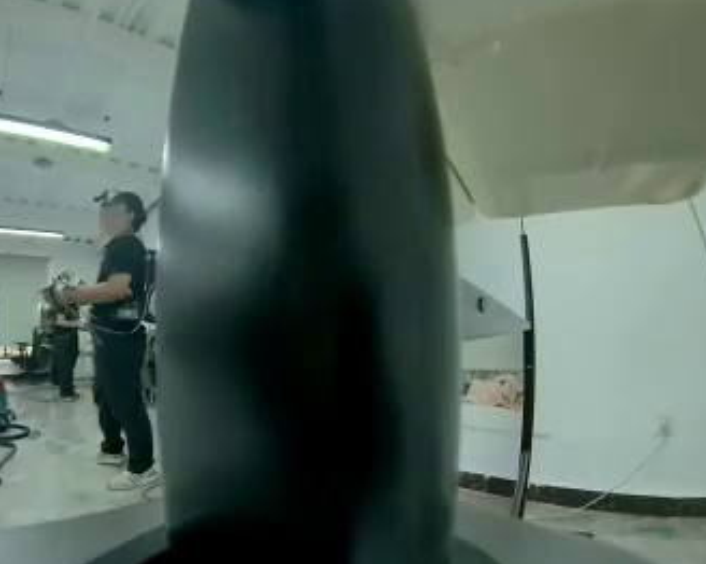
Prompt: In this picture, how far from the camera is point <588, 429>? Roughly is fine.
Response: 1.2 meters

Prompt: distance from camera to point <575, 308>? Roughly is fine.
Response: 1.3 meters

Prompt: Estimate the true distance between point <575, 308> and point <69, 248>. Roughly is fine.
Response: 6.4 meters

